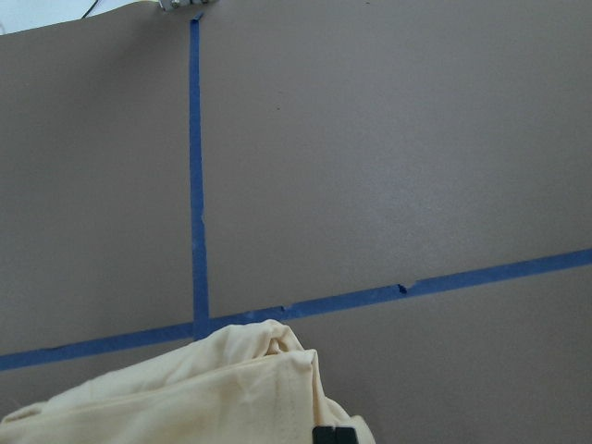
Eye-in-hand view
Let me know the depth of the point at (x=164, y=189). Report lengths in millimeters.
Close to 334 millimeters.
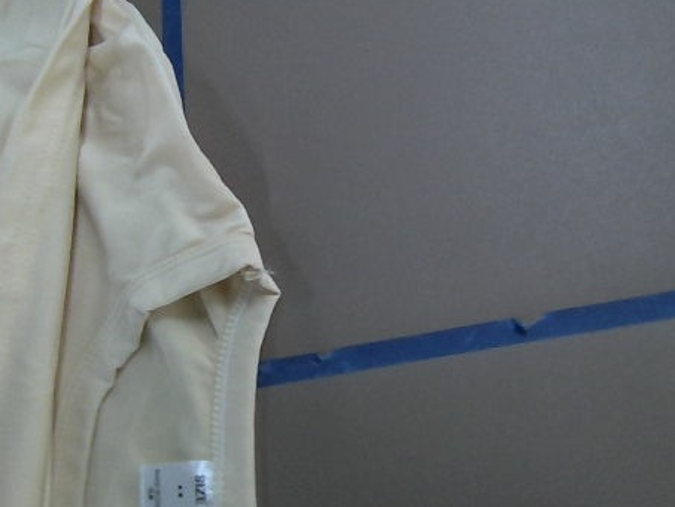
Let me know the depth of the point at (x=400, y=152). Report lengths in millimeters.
Close to 286 millimeters.
